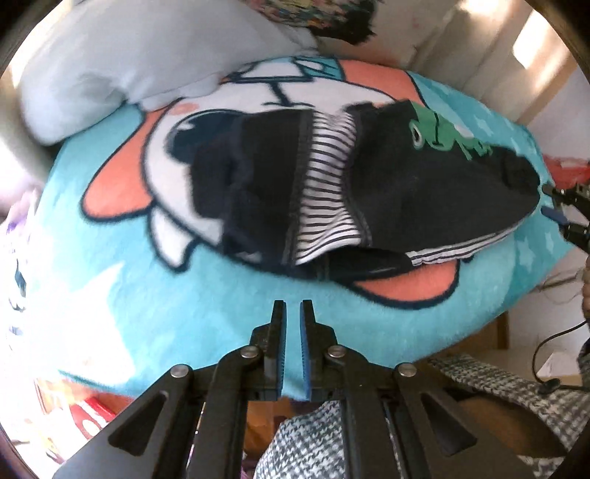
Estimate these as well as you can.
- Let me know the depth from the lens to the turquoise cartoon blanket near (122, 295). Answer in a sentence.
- I'd say 14.9 centimeters.
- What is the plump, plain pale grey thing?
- A pillow
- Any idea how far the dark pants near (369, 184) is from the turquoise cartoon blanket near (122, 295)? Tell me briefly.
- Somewhere around 21.9 centimeters.
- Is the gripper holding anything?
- No, it's empty.
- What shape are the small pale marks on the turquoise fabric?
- They are star-shaped.
